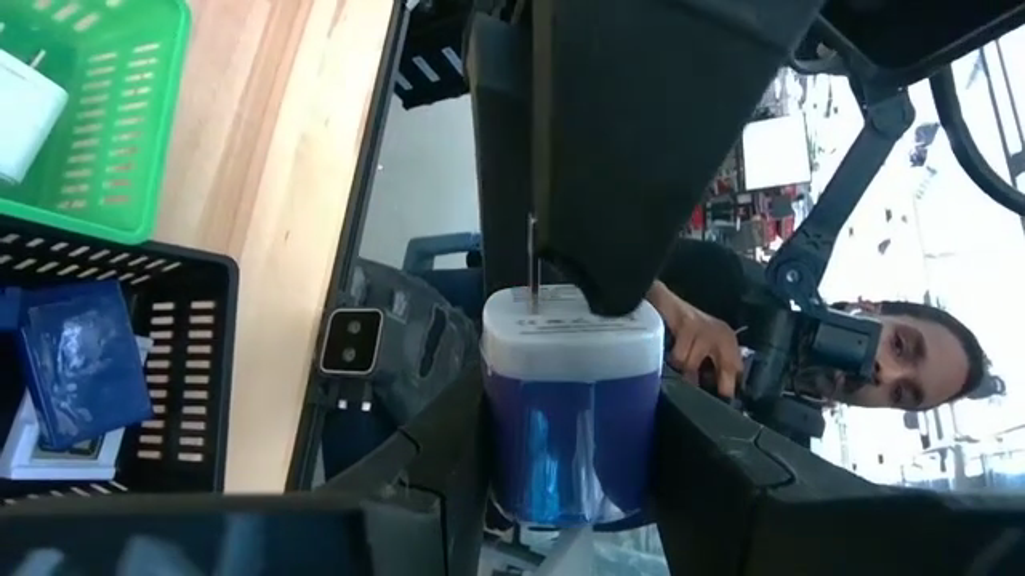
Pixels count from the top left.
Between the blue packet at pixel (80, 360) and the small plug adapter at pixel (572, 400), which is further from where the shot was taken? The blue packet
